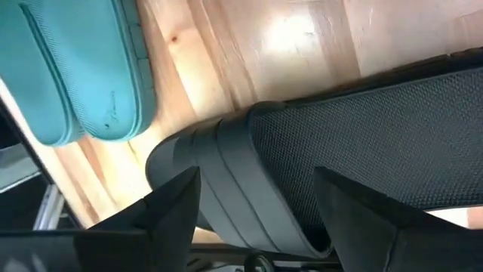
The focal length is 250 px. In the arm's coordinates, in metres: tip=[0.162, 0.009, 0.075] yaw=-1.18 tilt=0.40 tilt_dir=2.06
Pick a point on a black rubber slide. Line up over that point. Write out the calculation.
Black rubber slide: pixel (393, 132)
Spot straight below the gripper: (290, 133)
Error right in the image ≈ 0.056 m
Error up in the image ≈ 0.008 m
Image right, in the arm's axes = (cos(yaw), sin(yaw)) = (cos(-1.18), sin(-1.18)) = (0.381, -0.925)
Image up, in the arm's axes = (-sin(yaw), cos(yaw)) = (0.925, 0.381)
Move = error right * image right + error up * image up = 0.056 * (0.381, -0.925) + 0.008 * (0.925, 0.381) = (0.029, -0.049) m
Goal = tip + move = (0.162, 0.009) + (0.029, -0.049) = (0.191, -0.040) m
Length of the move = sqrt(0.029^2 + (-0.049)^2) = 0.057 m
Lined up to begin with (within 0.02 m)? 0.057 >= 0.02, so no
